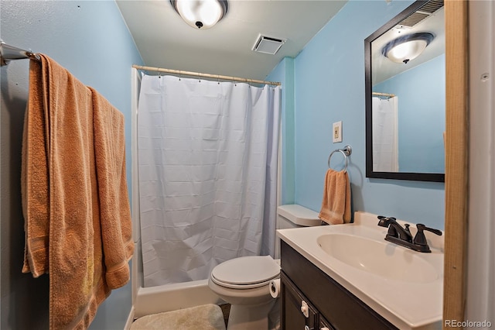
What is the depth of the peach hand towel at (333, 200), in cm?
108.9
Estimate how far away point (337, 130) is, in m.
1.231
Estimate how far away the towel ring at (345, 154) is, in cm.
115.1
